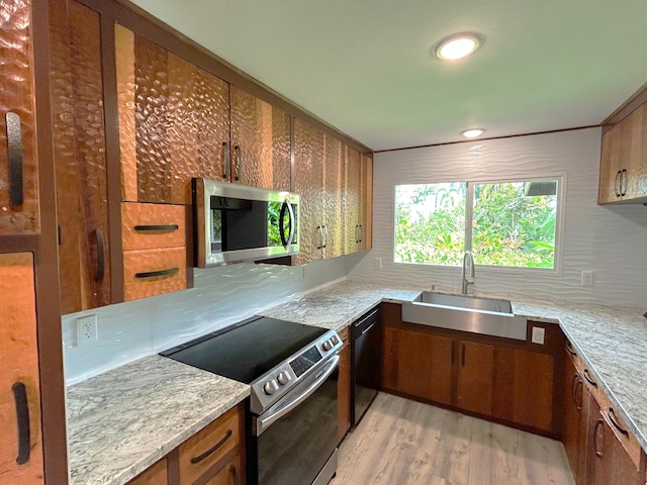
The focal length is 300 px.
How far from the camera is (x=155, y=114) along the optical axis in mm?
1159

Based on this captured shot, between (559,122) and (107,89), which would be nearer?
(107,89)

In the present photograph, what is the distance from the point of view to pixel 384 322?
2701mm

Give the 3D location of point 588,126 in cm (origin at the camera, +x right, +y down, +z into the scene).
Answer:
(210, -91, 240)

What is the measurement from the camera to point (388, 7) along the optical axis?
3.52 feet

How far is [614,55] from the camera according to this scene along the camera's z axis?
4.48ft

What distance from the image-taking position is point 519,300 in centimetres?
262

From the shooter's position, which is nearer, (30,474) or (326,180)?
(30,474)

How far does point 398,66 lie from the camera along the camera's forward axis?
1.47 meters

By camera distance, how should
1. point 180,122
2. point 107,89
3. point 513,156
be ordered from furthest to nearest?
point 513,156, point 180,122, point 107,89

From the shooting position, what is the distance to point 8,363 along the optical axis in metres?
0.59

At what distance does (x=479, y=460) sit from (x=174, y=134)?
2623 mm

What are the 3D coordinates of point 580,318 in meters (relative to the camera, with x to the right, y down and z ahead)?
(1.79, 0.53, 2.12)

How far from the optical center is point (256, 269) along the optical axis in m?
2.23

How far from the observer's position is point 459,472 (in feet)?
6.33

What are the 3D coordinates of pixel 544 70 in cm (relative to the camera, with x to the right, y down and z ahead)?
(109, -85, 150)

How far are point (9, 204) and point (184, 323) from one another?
4.17 feet

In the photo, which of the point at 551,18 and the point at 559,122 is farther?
the point at 559,122

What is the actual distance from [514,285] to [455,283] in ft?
1.60

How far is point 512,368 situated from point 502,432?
49cm

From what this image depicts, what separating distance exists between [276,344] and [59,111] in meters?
1.33

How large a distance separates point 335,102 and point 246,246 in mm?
1099

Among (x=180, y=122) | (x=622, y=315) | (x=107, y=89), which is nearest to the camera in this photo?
(x=107, y=89)
